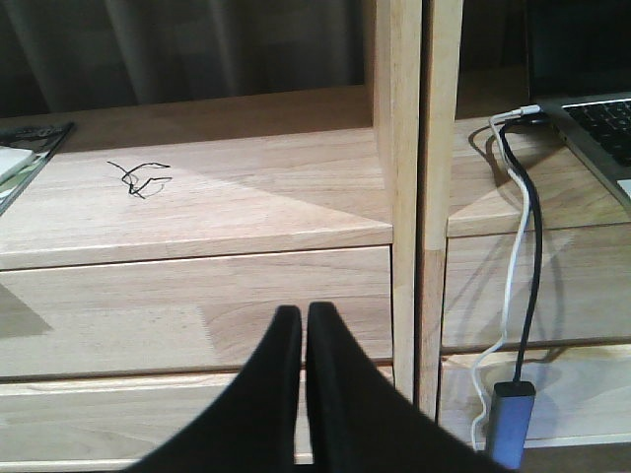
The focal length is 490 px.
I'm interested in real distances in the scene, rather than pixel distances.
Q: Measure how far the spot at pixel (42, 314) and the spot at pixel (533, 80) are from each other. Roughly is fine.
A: 20 inches
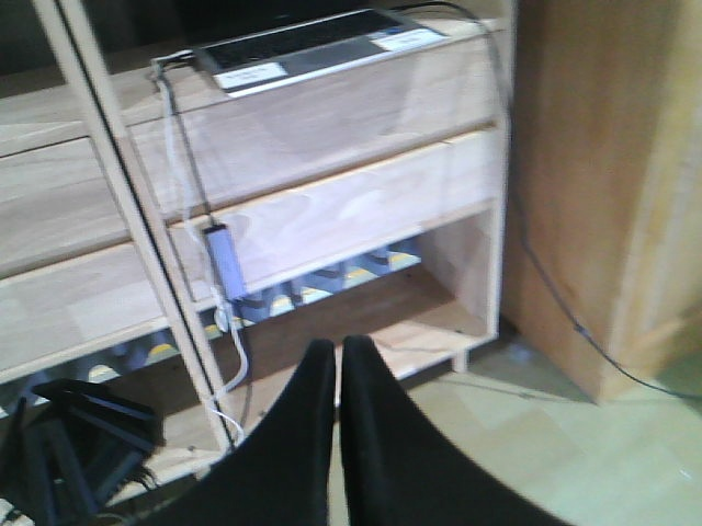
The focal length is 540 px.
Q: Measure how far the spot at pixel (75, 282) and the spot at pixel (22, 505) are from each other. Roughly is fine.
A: 20 inches
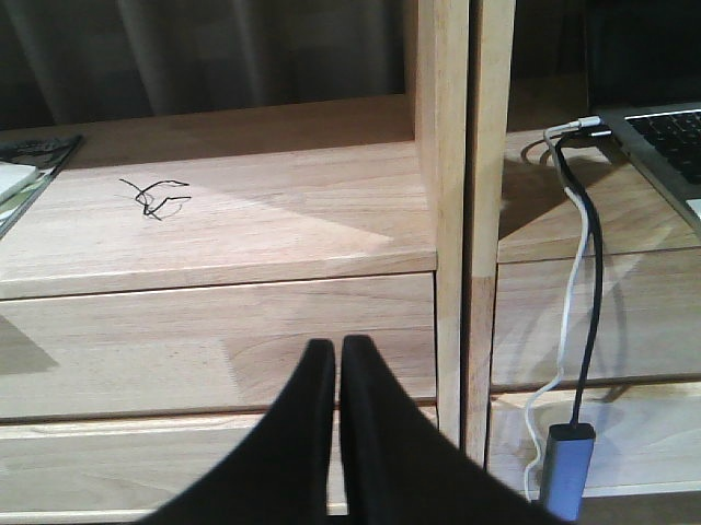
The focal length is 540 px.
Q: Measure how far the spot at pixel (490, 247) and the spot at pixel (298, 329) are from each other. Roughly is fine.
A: 6 inches
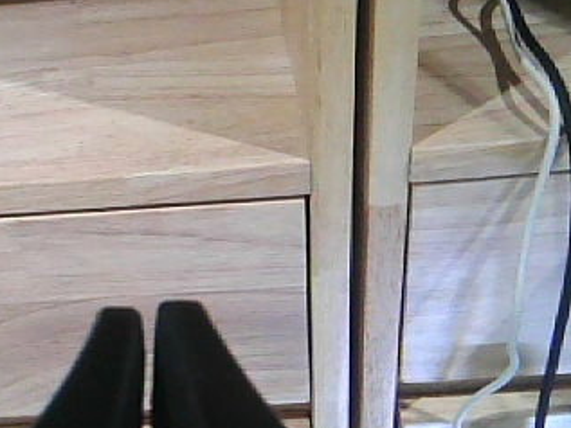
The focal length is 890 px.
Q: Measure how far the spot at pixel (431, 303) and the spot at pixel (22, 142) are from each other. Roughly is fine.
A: 8 inches
